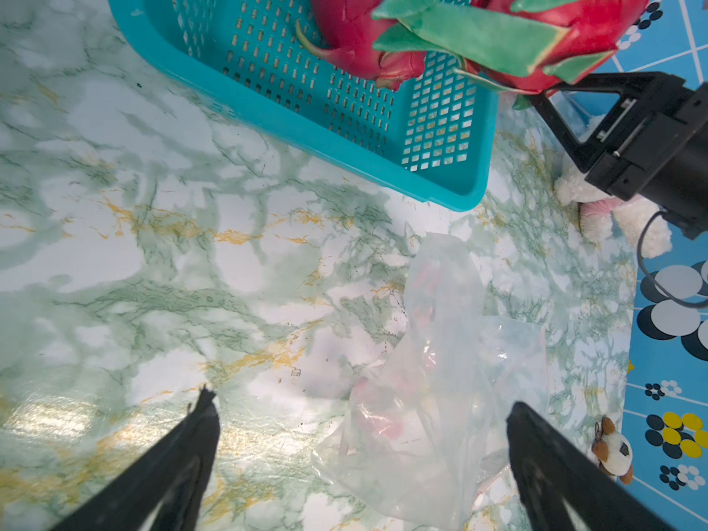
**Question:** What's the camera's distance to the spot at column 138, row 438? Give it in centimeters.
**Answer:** ~22.1 cm

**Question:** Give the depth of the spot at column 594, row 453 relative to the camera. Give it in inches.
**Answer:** ~22.5 in

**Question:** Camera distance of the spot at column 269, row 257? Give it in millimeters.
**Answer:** ~265 mm

